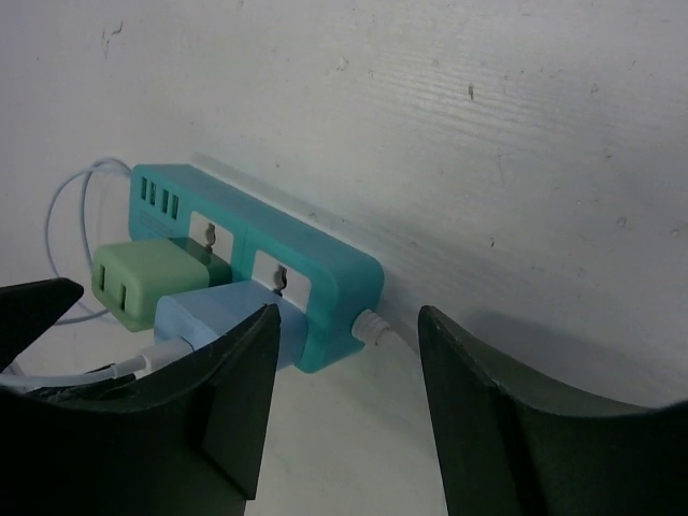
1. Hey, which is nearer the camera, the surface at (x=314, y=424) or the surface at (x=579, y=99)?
surface at (x=579, y=99)
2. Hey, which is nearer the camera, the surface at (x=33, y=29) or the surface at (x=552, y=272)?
surface at (x=552, y=272)
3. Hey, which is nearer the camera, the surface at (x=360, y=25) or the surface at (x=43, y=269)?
surface at (x=360, y=25)
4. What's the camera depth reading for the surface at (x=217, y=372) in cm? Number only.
8.7
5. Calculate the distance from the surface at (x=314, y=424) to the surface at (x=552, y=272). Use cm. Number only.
14.6
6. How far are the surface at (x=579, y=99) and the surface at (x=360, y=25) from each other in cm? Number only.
9.1
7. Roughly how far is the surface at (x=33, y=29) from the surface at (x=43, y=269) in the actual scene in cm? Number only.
22.5
